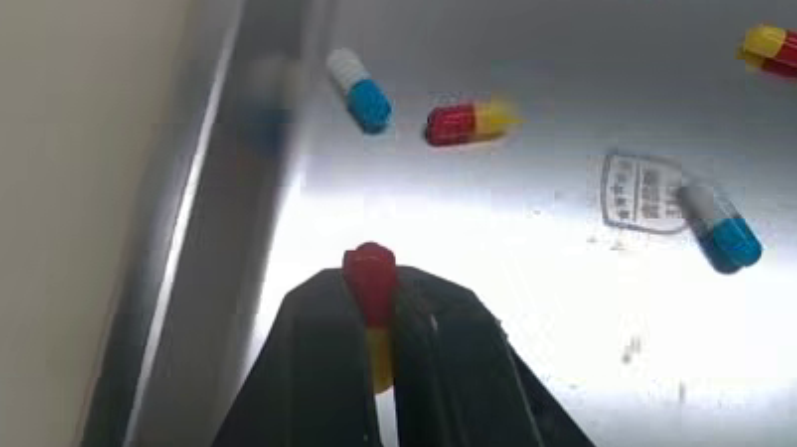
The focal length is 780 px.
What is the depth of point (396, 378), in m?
0.084
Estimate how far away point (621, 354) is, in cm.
16.8
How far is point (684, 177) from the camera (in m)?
0.185
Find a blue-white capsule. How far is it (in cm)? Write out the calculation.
Position in the image: (722, 229)
Opposite edges: (690, 184), (744, 265)
Span in the image = sqrt((744 - 690)^2 + (265 - 184)^2) = 97 px
Real span: about 2.2 cm
Depth = focal length * real span / span in the image = 780 * 2.2 / 97 = 17.7 cm
